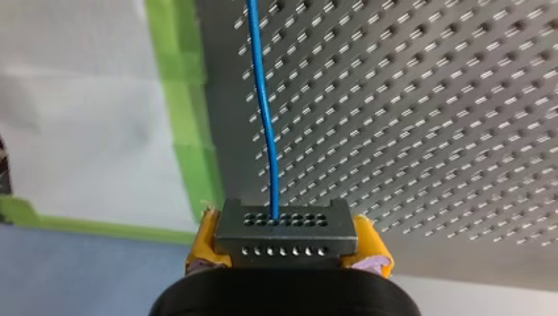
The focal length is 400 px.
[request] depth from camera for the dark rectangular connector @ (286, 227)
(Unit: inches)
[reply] 4.6 in
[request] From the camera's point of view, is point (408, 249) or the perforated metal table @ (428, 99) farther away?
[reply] point (408, 249)
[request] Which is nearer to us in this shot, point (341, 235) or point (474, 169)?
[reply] point (341, 235)
